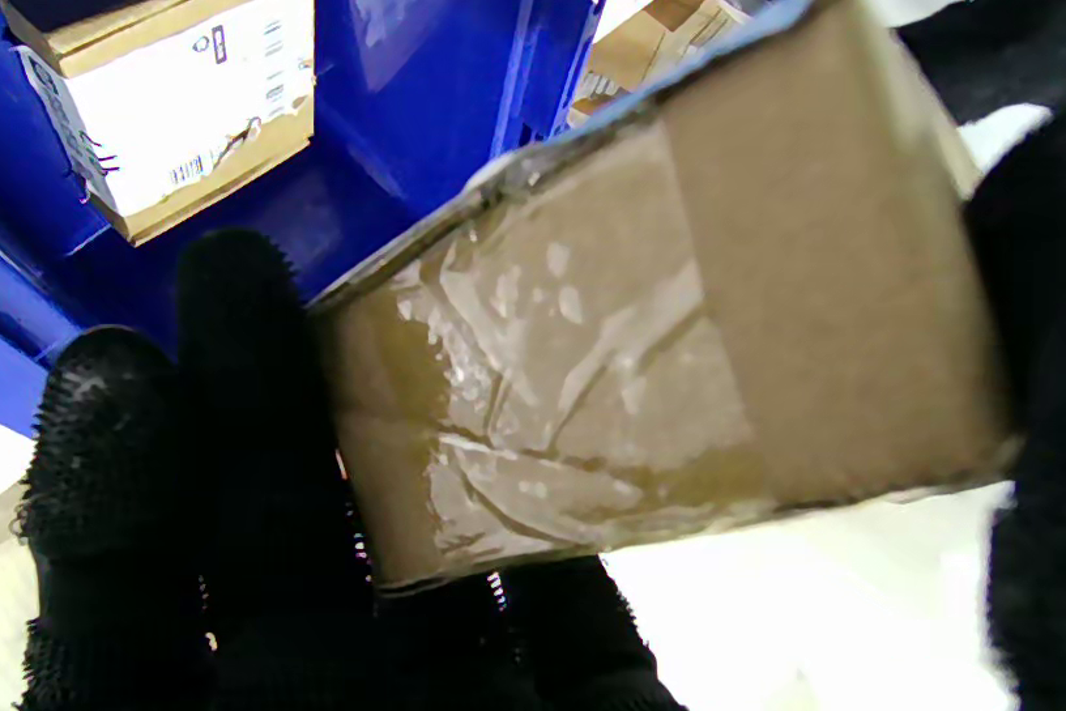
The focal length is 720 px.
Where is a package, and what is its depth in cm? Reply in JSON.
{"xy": [161, 21], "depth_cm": 24.7}
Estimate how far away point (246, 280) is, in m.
0.102
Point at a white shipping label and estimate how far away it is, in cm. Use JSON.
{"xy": [154, 113], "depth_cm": 27.4}
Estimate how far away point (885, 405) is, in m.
0.070
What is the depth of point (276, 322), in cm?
10.3
